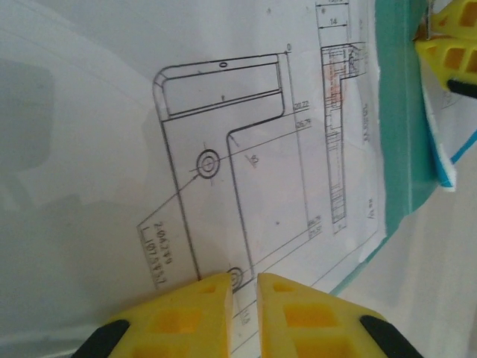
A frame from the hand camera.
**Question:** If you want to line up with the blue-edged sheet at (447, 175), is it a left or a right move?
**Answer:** right

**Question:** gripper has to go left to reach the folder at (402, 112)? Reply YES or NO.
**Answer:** NO

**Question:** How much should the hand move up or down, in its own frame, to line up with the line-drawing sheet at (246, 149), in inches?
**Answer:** up: 1.5

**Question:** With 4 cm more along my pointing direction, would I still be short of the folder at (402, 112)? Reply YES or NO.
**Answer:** YES

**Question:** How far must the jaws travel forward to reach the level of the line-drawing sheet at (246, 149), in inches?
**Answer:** 0.8

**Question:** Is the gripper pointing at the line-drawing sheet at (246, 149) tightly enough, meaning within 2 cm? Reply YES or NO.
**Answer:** NO

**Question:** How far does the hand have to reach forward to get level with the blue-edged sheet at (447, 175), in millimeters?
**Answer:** 127

